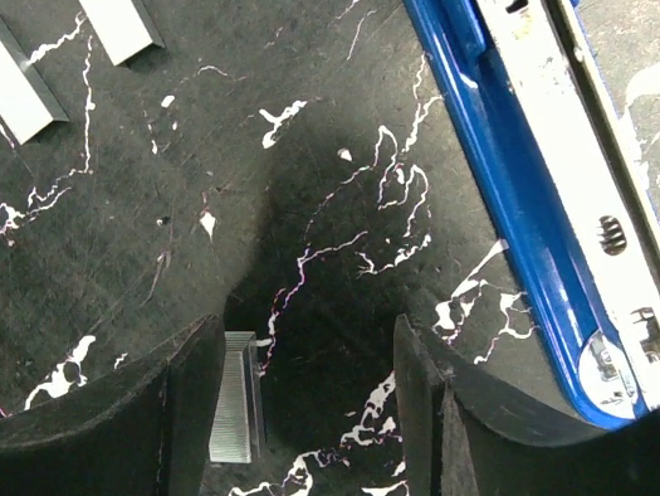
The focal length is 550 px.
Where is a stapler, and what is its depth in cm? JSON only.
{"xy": [490, 1], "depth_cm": 10.8}
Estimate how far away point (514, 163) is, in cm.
12.5
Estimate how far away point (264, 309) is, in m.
0.157
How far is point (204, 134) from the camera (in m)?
0.148
